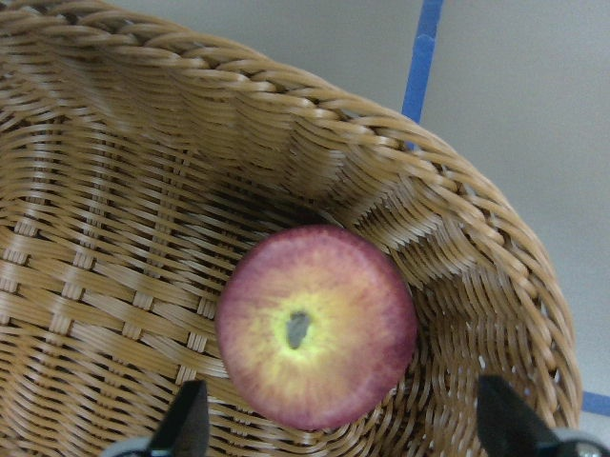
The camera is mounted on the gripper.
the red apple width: 75 mm
